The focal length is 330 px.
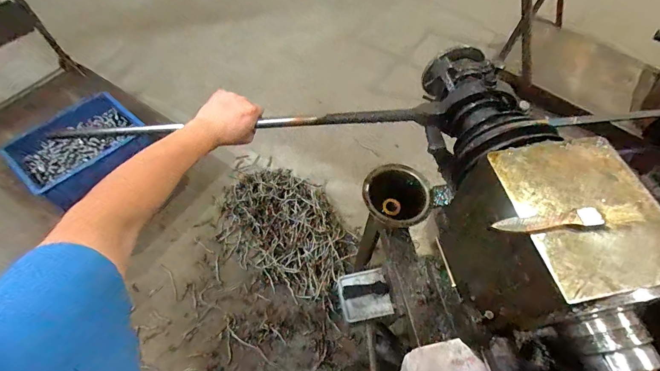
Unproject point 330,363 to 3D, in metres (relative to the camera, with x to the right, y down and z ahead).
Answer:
(0.000, 0.626, 1.167)

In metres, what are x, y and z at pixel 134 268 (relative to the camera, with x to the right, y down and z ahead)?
(-0.762, 0.324, 1.280)

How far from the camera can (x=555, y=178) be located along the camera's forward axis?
37.5 cm

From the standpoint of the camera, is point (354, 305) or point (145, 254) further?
point (145, 254)

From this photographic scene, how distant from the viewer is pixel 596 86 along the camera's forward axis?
1695 millimetres

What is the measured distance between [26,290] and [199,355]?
42.60 inches

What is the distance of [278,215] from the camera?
1347mm

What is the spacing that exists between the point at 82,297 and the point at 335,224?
114.8cm

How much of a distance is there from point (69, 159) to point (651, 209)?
5.309ft

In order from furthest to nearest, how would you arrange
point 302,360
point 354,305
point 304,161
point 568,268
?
point 304,161 → point 302,360 → point 354,305 → point 568,268

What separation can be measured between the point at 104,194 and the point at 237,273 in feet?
3.558

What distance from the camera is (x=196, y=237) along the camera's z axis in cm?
142.8

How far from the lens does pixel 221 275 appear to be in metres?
1.346

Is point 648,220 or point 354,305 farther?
point 354,305

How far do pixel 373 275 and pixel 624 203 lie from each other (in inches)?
16.51

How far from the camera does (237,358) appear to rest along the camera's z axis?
1170mm

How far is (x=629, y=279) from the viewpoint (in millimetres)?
315

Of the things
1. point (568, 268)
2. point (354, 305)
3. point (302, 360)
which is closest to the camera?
point (568, 268)

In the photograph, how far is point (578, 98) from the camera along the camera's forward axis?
1.661m

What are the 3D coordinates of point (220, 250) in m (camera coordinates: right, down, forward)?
(-0.462, 0.271, 1.385)

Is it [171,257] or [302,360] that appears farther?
[171,257]

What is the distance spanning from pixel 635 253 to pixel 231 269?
4.197 feet

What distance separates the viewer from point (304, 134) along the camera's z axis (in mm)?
1689
